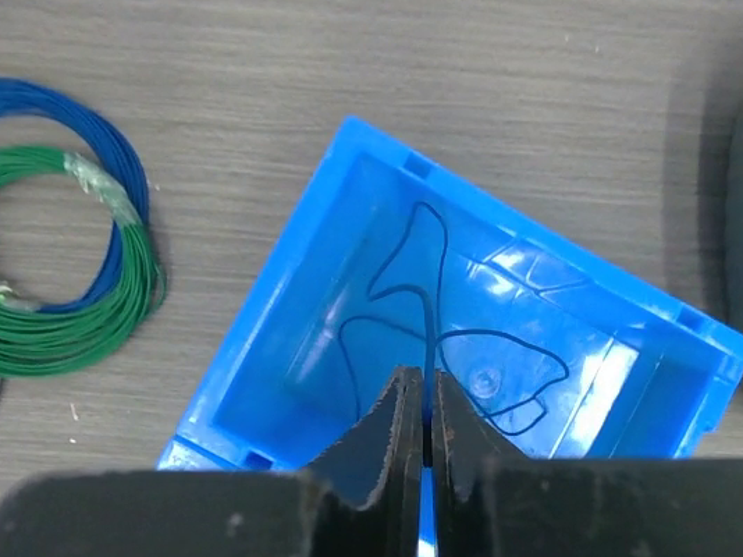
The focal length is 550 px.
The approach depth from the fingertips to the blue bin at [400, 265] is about 15.4 cm.
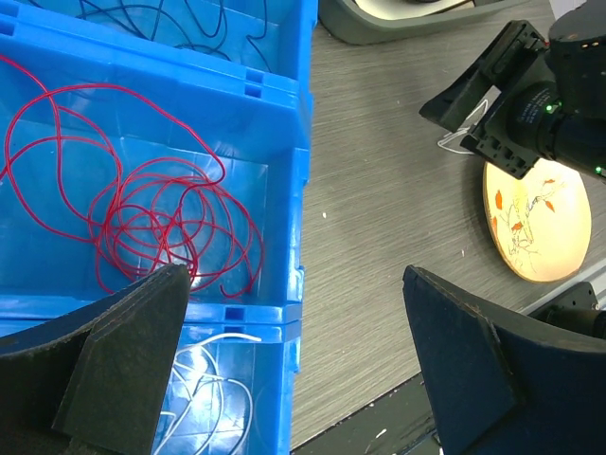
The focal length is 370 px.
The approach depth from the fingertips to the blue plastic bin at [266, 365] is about 2.6 cm.
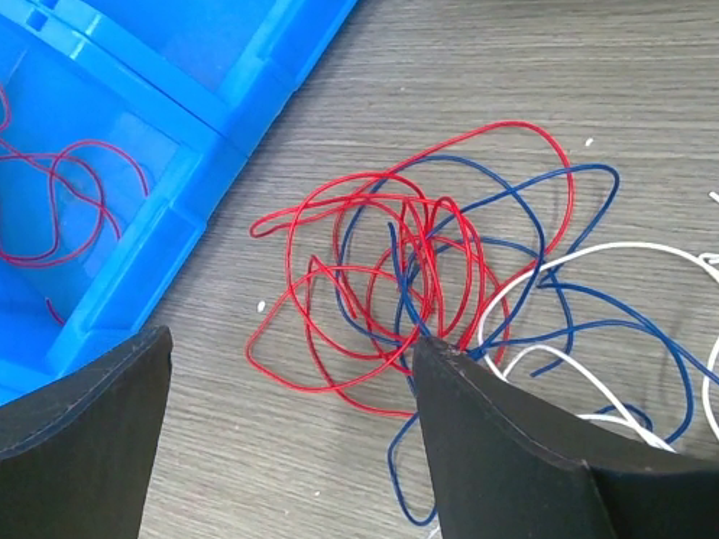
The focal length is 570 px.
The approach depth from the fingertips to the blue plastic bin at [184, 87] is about 13.9 cm.
